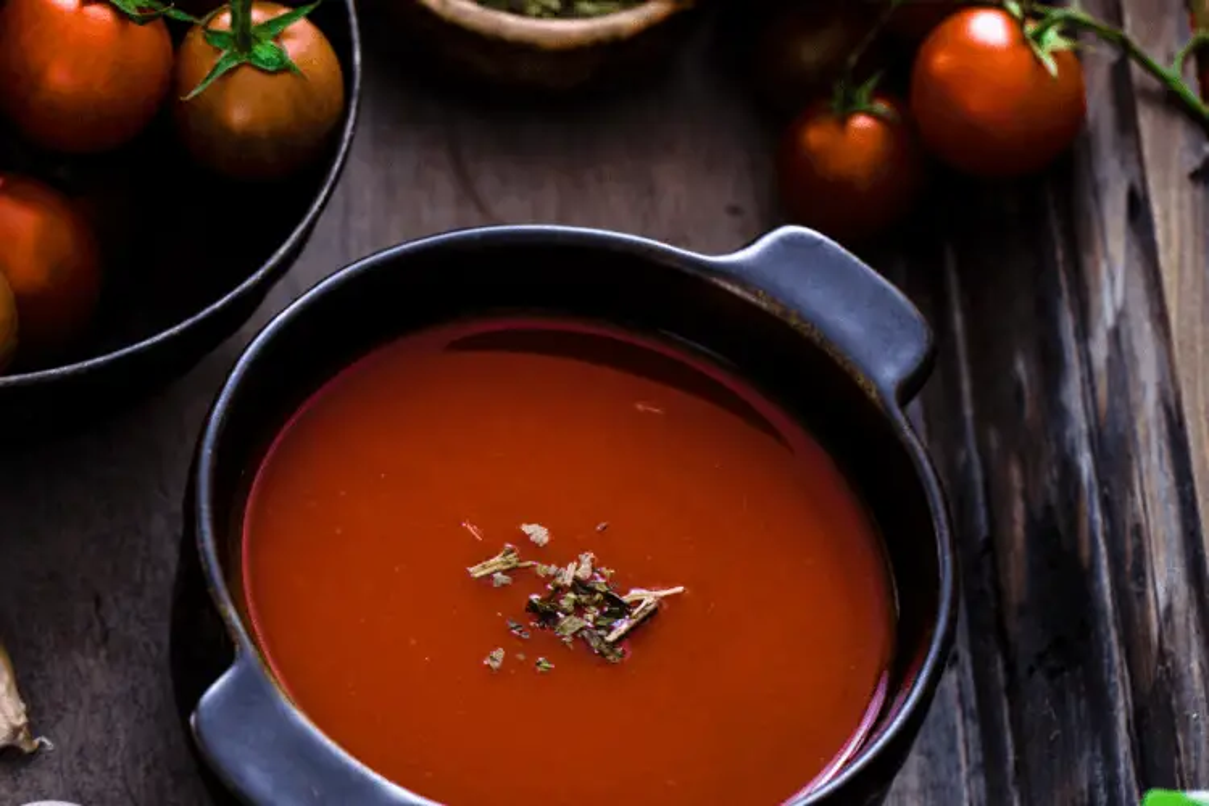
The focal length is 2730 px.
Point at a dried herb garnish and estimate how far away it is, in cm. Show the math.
Position in the image: (577, 603)
Edge pixels: (468, 569), (647, 619)
Size in pixels = sqrt((647 - 468)**2 + (619 - 569)**2) = 186 px
True size ~ 3.0 cm
Distance = focal length * true size / size in pixels = 2730 * 3.0 / 186 = 44.0 cm
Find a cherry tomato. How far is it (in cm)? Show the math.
Position in the image: (993, 97)
Edge pixels: (919, 50), (1069, 144)
Size in pixels = sqrt((1069 - 919)**2 + (144 - 50)**2) = 177 px
True size ~ 3.4 cm
Distance = focal length * true size / size in pixels = 2730 * 3.4 / 177 = 52.4 cm
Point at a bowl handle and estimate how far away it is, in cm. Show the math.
Position in the image: (840, 305)
Edge pixels: (755, 242), (929, 369)
Size in pixels = sqrt((929 - 755)**2 + (369 - 242)**2) = 215 px
True size ~ 3.6 cm
Distance = focal length * true size / size in pixels = 2730 * 3.6 / 215 = 45.7 cm
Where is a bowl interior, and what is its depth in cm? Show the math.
Position in the image: (579, 295)
Edge pixels: (270, 328), (908, 450)
Size in pixels = sqrt((908 - 270)**2 + (450 - 328)**2) = 650 px
True size ~ 11.0 cm
Distance = focal length * true size / size in pixels = 2730 * 11.0 / 650 = 46.2 cm
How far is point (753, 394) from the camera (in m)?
0.472
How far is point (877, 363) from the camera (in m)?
0.454
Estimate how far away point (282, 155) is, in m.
0.474
